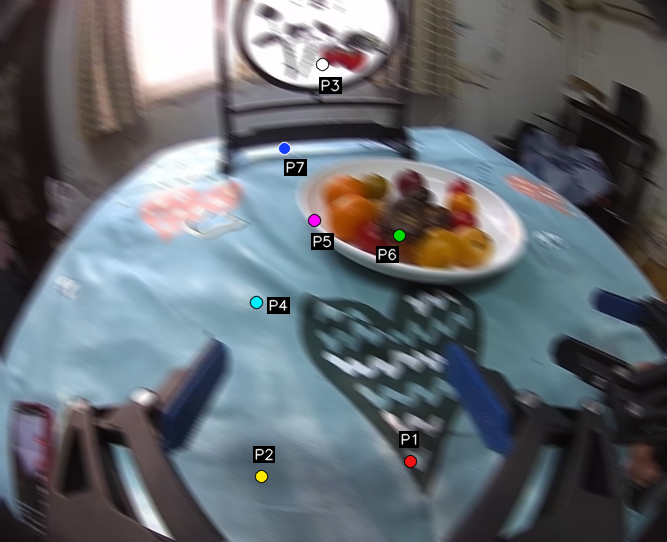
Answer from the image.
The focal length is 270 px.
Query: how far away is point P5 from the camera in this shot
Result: 25.4 cm
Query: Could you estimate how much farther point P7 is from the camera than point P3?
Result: 12.4 cm
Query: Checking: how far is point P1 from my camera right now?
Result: 12.0 cm
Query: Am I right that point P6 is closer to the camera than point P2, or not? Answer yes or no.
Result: no
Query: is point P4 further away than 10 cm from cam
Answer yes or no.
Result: yes
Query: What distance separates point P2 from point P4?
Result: 13.2 cm
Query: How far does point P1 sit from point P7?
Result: 54.7 cm
